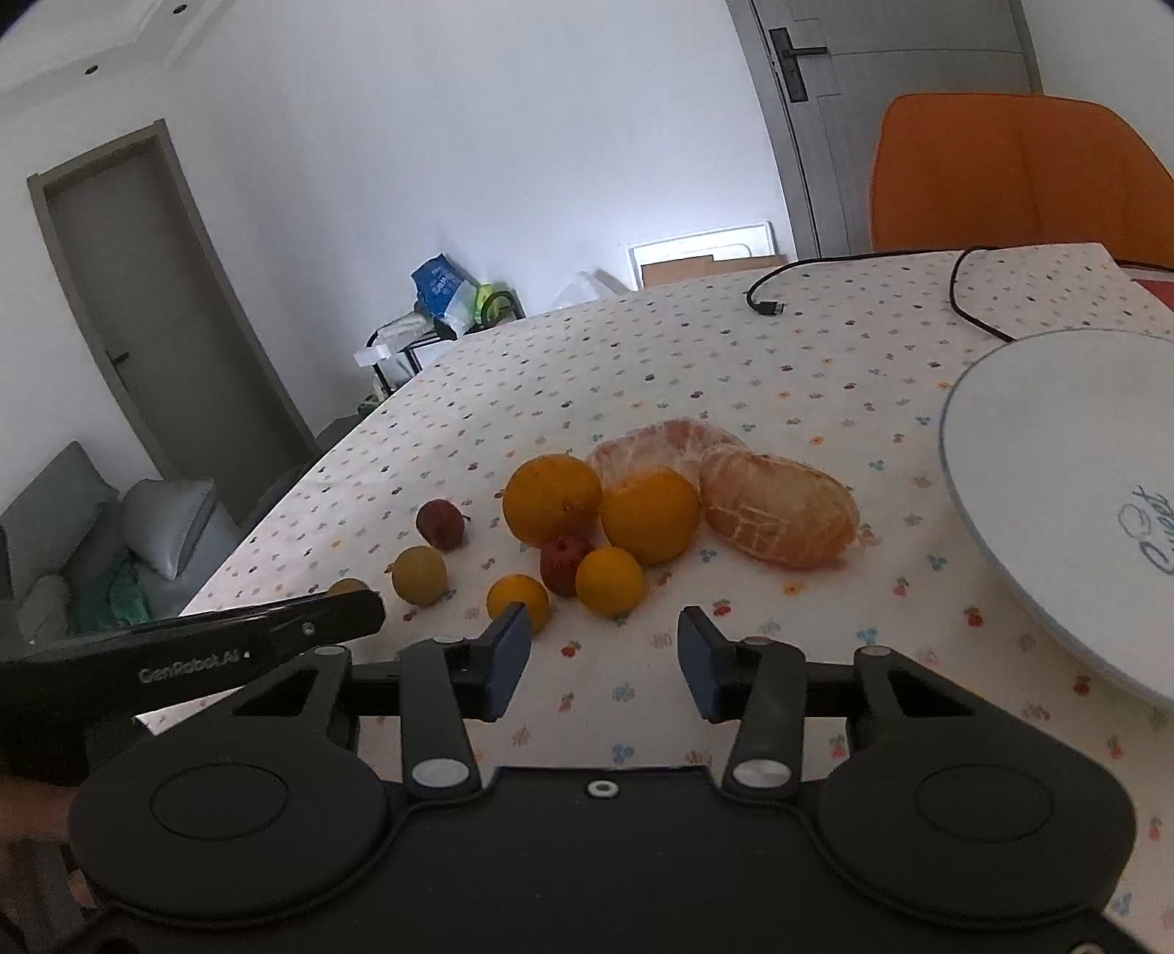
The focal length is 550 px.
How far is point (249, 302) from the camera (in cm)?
222.7
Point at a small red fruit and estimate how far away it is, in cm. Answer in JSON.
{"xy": [560, 558], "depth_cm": 20.9}
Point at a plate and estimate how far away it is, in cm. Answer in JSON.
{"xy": [1057, 432], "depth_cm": 17.0}
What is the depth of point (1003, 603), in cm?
14.1
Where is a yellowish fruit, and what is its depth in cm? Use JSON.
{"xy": [519, 588], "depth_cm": 20.2}
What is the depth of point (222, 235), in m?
2.036
